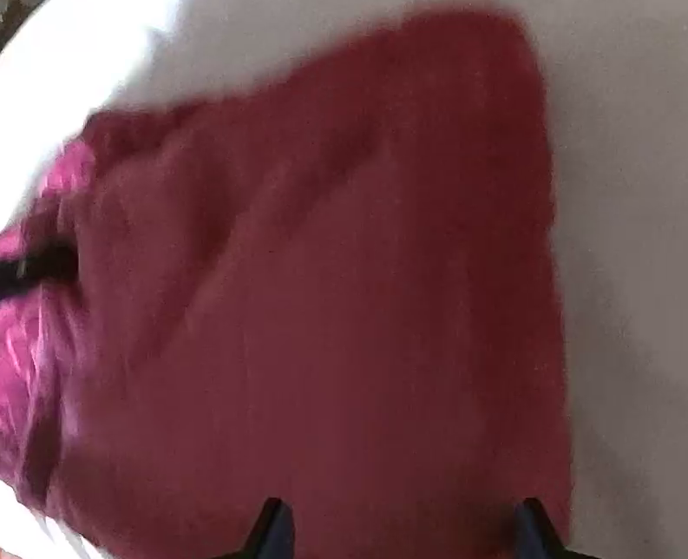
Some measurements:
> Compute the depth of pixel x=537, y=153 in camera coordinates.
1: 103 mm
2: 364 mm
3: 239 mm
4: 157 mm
4
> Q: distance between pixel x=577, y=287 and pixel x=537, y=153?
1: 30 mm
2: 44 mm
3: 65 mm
2
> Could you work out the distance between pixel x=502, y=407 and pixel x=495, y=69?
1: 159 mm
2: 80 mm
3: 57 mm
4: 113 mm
4
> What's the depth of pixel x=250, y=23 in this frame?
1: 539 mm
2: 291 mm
2
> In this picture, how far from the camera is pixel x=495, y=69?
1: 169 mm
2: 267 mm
1
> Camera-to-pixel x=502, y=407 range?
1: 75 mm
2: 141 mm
2
